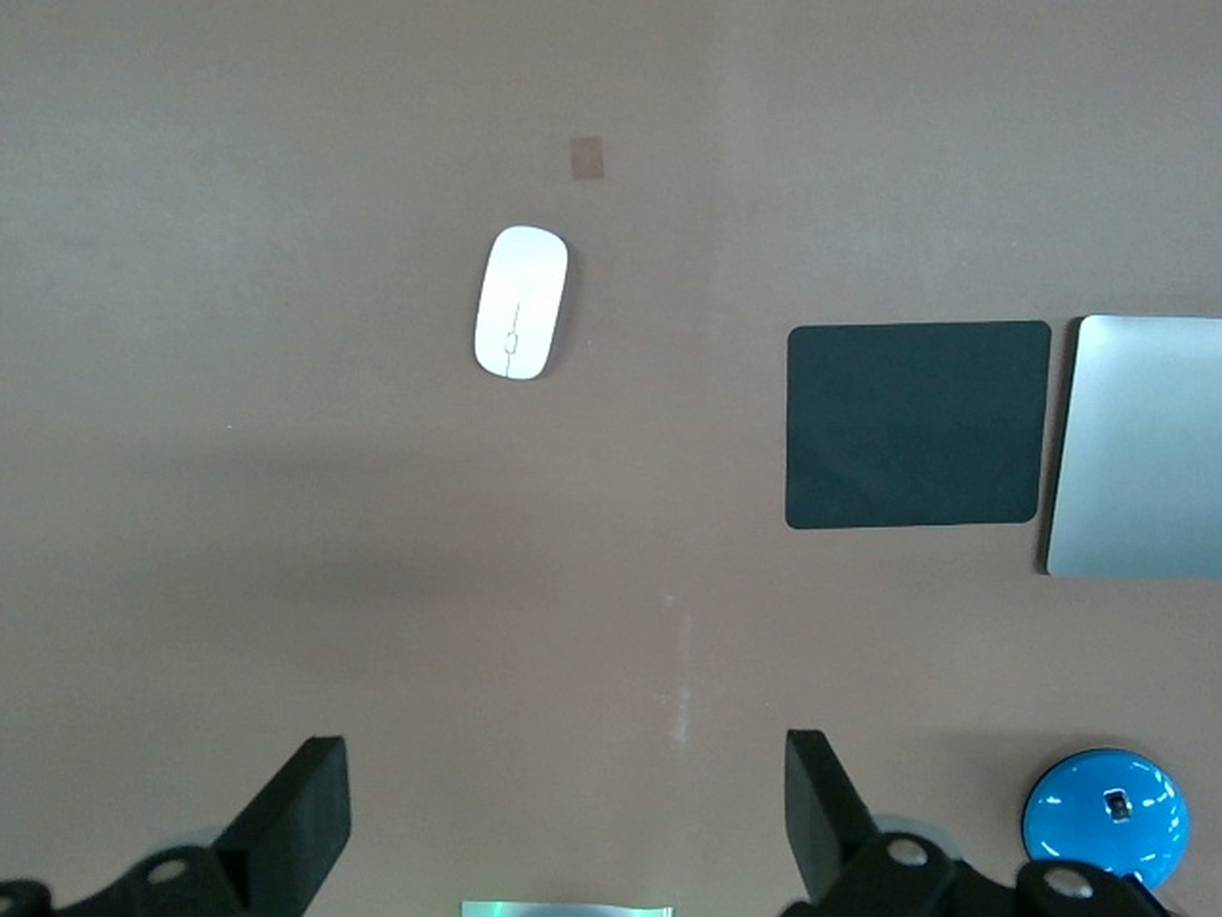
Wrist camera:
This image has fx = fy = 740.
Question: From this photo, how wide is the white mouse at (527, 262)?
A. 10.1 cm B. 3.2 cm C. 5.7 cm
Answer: C.

